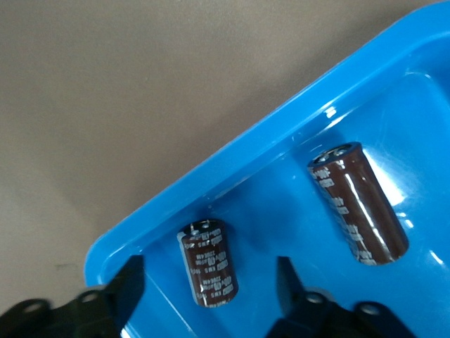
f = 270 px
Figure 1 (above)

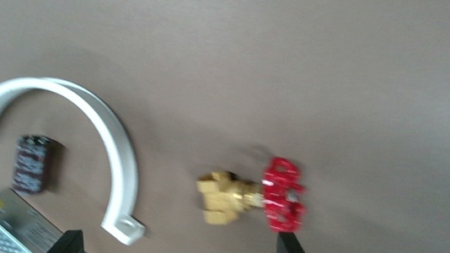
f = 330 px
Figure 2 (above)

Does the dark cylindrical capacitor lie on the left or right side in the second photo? Left.
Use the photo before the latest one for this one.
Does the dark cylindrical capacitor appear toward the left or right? Right.
